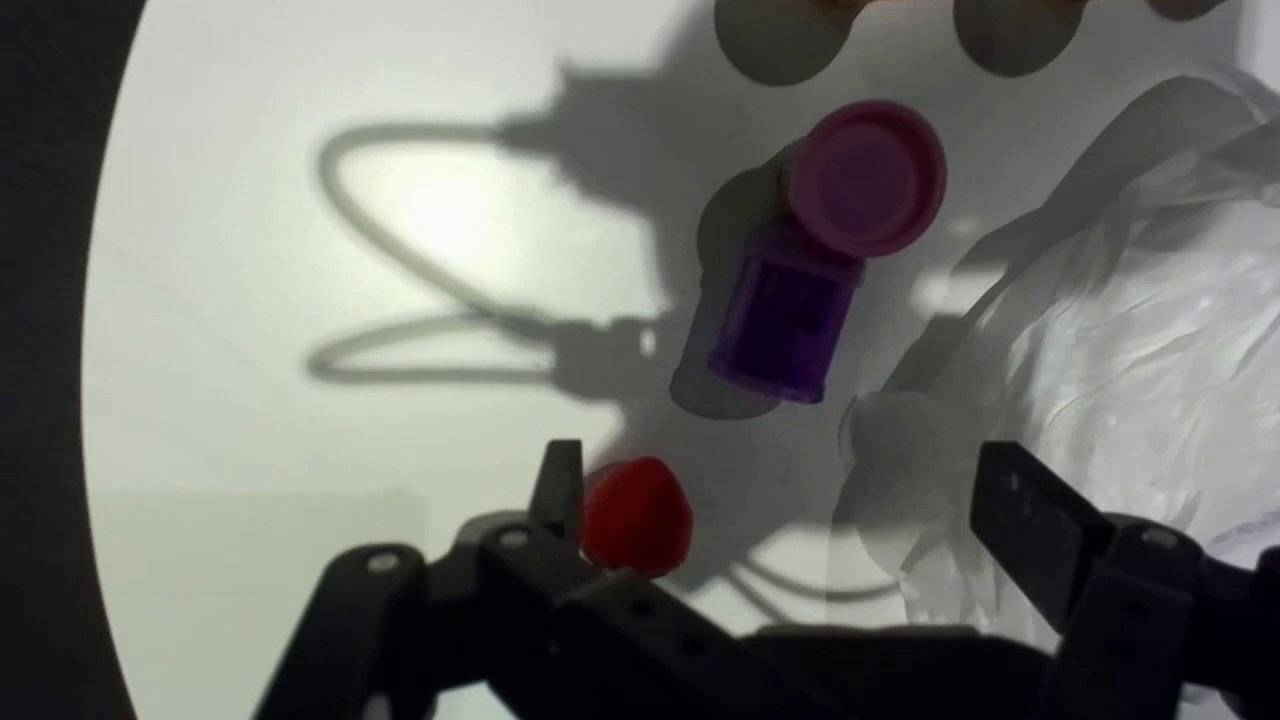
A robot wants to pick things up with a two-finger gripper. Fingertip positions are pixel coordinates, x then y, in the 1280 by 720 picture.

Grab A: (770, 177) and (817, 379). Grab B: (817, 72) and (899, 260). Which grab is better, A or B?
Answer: B

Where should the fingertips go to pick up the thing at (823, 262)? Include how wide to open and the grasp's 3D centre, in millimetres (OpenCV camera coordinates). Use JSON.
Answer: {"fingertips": [[724, 232], [881, 277]], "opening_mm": 63, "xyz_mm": [59, -40, 271]}

